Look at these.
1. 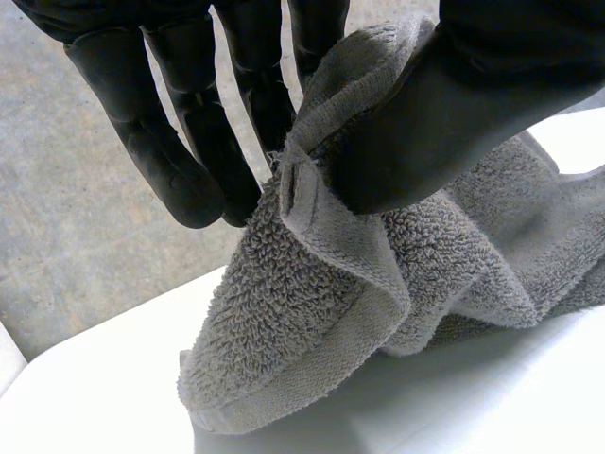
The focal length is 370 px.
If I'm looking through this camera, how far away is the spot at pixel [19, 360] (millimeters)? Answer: 581
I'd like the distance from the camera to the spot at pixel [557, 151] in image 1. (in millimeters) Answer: 621
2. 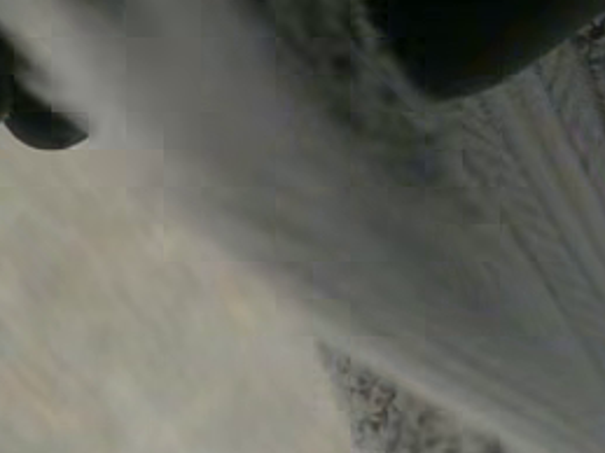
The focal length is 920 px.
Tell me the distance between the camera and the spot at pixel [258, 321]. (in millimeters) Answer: 698
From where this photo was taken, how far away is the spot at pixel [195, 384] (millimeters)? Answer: 692
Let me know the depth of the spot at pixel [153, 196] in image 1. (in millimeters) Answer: 647
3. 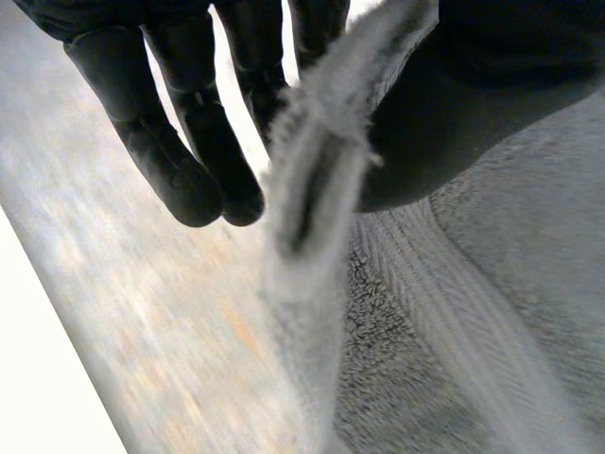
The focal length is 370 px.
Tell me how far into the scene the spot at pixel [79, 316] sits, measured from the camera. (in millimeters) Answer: 584
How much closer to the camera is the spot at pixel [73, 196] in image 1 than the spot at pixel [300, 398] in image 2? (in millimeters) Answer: 103
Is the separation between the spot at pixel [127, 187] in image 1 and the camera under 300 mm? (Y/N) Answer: N.
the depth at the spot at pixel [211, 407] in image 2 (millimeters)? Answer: 695
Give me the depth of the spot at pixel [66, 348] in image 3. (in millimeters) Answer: 564
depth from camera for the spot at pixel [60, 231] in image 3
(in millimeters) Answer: 641
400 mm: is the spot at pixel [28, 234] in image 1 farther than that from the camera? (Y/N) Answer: Y.
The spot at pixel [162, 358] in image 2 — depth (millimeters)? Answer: 686
